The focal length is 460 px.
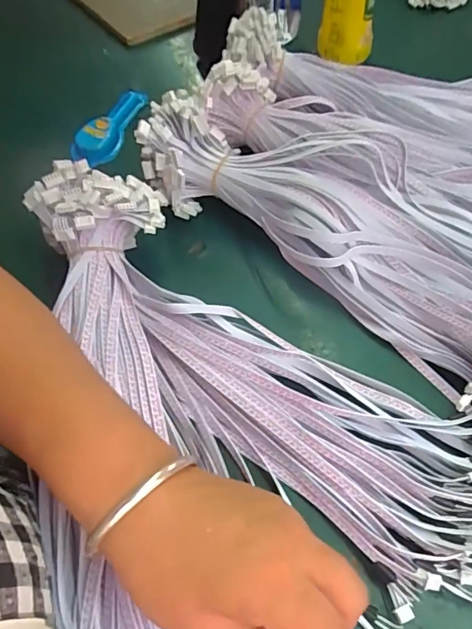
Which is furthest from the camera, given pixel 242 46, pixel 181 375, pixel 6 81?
pixel 6 81

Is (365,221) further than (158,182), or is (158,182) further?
(158,182)

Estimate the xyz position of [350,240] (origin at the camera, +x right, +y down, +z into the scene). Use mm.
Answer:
(91, -55, 365)

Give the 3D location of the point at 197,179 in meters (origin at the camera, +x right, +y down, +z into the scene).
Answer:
(-0.030, -0.114, 0.441)

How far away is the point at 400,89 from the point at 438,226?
0.622 ft

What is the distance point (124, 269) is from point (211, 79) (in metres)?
0.201

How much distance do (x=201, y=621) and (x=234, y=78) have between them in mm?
438

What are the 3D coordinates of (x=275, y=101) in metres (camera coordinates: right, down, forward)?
(0.043, -0.201, 0.482)

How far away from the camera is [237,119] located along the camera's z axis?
1.568 ft

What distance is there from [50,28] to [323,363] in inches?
30.57

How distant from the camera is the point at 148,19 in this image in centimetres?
77.4

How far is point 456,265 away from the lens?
362mm

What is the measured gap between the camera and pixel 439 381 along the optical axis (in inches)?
13.11

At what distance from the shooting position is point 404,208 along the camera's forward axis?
399 mm

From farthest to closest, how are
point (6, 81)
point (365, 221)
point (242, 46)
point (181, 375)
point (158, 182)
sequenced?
point (6, 81) → point (242, 46) → point (158, 182) → point (365, 221) → point (181, 375)

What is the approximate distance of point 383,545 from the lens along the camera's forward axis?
0.835 feet

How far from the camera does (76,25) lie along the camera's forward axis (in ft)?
2.558

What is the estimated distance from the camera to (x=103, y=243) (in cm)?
38.6

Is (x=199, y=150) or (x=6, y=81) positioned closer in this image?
(x=199, y=150)

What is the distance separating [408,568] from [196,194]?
356mm

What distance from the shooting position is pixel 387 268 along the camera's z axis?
367 mm

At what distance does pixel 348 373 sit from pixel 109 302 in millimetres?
186

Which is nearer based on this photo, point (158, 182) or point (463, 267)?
point (463, 267)
